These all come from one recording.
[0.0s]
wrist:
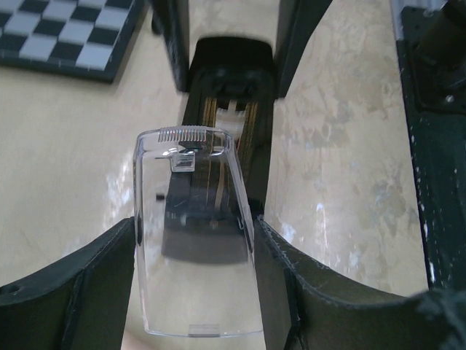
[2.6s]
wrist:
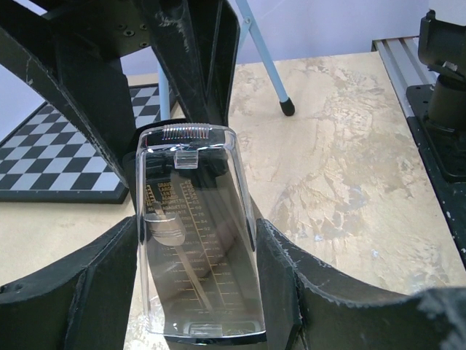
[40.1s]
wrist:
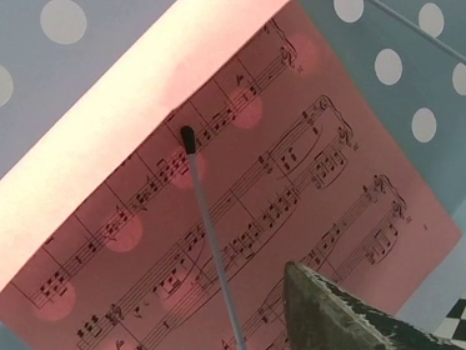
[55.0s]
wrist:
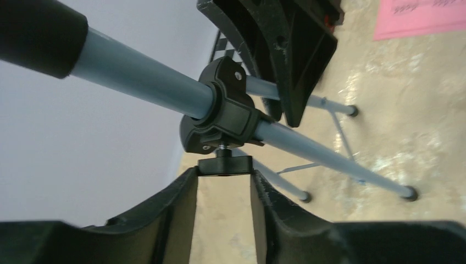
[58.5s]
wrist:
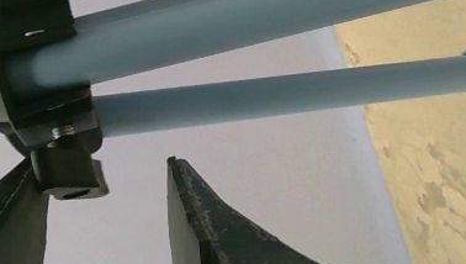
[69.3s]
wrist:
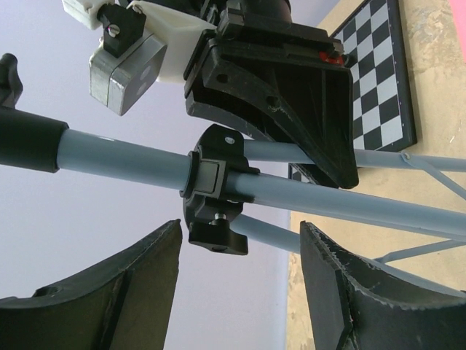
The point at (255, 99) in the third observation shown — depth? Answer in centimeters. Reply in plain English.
It's roughly 27.3 centimetres from the lens.
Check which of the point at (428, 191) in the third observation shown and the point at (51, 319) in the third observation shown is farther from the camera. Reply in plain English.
The point at (428, 191) in the third observation shown, by depth.
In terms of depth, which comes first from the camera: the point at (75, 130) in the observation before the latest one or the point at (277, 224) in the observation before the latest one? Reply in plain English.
Should be the point at (75, 130) in the observation before the latest one.
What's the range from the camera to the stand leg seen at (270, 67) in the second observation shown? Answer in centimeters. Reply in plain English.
Approximately 46.2 centimetres.
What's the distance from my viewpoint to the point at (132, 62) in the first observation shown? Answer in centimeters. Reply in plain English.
The depth is 40.1 centimetres.
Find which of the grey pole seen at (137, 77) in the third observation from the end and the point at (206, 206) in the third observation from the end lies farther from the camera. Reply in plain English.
My answer is the point at (206, 206) in the third observation from the end.
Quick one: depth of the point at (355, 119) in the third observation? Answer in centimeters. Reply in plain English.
About 30.3 centimetres from the camera.
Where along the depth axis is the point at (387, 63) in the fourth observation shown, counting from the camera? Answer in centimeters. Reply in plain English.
Maybe 37.4 centimetres.
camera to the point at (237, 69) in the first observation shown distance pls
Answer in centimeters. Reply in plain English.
It's 14.8 centimetres away.
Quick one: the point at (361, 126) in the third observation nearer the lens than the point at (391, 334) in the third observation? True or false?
False.
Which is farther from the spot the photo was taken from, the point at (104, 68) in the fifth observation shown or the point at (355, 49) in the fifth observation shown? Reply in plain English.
It would be the point at (355, 49) in the fifth observation shown.
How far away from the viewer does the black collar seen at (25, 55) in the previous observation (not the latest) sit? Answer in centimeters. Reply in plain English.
Maybe 11.6 centimetres.
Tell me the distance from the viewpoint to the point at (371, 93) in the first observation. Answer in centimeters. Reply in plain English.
It's 42.3 centimetres away.
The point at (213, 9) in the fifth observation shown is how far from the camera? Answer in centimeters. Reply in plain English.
Somewhere near 12.3 centimetres.
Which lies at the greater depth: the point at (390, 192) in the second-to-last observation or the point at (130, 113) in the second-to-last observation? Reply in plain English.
That would be the point at (390, 192) in the second-to-last observation.
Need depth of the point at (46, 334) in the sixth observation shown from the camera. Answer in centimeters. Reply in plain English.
Roughly 5.5 centimetres.
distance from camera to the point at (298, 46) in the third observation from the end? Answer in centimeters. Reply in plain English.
17.5 centimetres.
